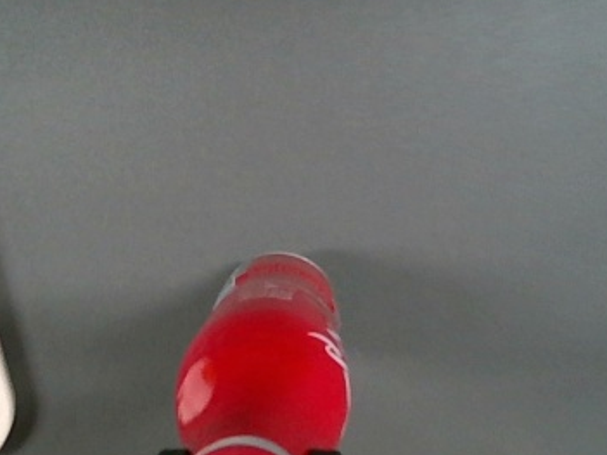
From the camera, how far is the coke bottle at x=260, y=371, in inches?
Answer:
The coke bottle at x=260, y=371 sits about 6.8 inches away.
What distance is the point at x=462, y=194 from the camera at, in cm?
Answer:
33.4 centimetres from the camera.
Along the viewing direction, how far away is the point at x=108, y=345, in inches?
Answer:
The point at x=108, y=345 sits about 13.3 inches away.
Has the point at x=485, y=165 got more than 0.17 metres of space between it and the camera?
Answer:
yes
